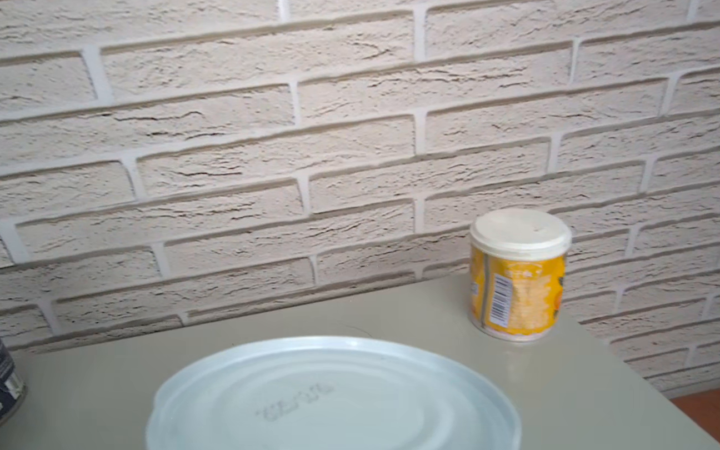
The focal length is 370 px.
The spot at column 686, row 10 vs the spot at column 118, row 175, which is nearer the lens?
Options: the spot at column 686, row 10 | the spot at column 118, row 175
the spot at column 118, row 175
Is distance camera to the spot at column 246, row 210 smaller than 700 mm?
Options: No | Yes
Yes
I'd like the distance from the camera to the spot at column 434, row 166.
Options: 708 mm | 461 mm | 1088 mm | 300 mm
461 mm
How far away from the viewer does the spot at column 660, row 85 sit?
Options: 487 mm | 1026 mm
487 mm
